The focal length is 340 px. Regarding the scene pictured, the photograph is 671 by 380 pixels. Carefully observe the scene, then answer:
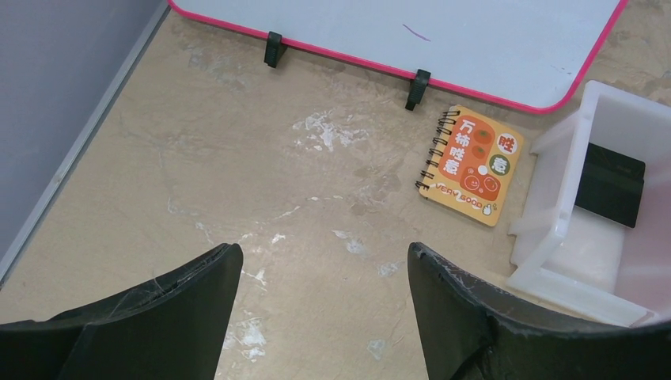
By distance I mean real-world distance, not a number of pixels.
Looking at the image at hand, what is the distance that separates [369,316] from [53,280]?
294mm

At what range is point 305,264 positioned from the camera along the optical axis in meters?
0.32

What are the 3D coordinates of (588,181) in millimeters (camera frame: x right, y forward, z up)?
(241, 327, 11)

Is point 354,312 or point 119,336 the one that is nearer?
point 119,336

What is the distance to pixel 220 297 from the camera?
12.1cm

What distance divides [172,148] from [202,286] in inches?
11.08

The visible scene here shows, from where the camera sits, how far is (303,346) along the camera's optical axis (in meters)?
0.30

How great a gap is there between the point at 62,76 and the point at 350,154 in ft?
0.96

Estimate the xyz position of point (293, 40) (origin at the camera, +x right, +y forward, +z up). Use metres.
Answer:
(-0.048, 0.344, 0.155)

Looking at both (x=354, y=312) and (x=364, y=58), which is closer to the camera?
(x=354, y=312)

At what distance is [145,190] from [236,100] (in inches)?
5.06

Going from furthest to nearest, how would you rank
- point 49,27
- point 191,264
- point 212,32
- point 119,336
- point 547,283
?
point 212,32
point 49,27
point 547,283
point 191,264
point 119,336

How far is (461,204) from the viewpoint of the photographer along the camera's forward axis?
1.055 ft

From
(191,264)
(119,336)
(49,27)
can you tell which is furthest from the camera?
(49,27)

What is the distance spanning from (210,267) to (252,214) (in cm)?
22.2

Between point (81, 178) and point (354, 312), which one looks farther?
point (81, 178)

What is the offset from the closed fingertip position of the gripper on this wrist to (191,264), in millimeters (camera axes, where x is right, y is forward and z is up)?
(-41, -38, 2)

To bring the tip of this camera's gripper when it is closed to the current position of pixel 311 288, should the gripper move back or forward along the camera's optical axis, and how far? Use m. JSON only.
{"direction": "forward", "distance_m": 0.165}

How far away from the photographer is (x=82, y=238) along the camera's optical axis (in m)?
0.32

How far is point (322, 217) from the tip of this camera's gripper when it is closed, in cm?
18.1

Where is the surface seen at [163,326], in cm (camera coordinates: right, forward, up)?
(-4.3, 8.2, -3.2)

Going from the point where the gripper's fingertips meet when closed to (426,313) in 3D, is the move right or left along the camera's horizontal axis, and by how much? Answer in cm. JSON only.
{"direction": "right", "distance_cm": 3.7}

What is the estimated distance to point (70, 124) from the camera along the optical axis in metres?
0.35

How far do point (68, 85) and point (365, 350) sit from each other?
38.7cm

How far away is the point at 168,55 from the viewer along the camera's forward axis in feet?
1.21

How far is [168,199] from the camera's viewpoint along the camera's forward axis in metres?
0.33

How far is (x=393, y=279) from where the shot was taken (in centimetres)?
31.6
